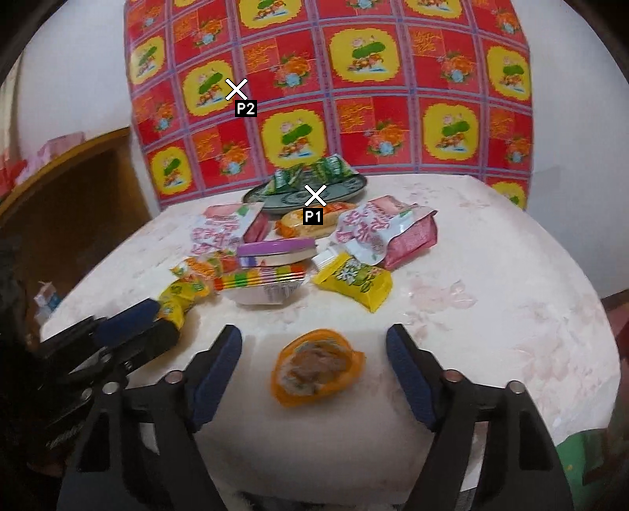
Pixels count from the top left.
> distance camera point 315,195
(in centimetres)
32.8
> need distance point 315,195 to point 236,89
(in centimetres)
26.6
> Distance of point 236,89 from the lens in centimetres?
34.3
